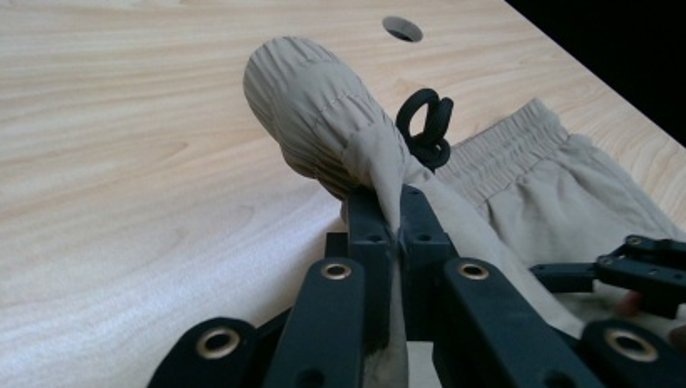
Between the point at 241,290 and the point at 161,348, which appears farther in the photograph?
the point at 241,290

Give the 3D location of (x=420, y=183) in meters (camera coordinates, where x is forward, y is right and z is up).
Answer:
(0.154, 0.033, 0.005)

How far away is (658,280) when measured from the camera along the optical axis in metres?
0.201

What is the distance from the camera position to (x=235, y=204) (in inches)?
8.93

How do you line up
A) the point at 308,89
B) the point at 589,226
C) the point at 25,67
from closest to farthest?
the point at 308,89 < the point at 25,67 < the point at 589,226

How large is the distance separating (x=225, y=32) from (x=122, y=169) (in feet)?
0.550

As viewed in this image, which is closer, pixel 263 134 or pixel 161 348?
pixel 161 348

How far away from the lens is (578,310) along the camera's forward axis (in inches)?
9.91

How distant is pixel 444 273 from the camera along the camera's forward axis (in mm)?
73

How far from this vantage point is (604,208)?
0.315 meters

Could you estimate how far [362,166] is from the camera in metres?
0.100

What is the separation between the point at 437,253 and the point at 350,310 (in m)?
0.028

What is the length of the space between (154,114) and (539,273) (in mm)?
279

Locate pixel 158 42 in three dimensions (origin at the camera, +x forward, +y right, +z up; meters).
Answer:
(0.291, -0.149, 0.122)

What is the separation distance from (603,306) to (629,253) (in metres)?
0.055

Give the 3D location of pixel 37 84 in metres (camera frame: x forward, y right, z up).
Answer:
(0.237, -0.200, 0.072)

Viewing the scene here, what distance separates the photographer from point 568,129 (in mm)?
389

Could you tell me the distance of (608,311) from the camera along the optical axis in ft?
0.826

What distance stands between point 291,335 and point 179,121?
234 mm

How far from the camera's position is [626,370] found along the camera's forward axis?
51 mm

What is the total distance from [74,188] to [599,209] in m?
0.391

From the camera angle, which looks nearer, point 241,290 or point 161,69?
point 241,290

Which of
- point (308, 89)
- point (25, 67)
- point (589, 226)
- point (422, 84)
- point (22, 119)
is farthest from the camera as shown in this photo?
point (422, 84)
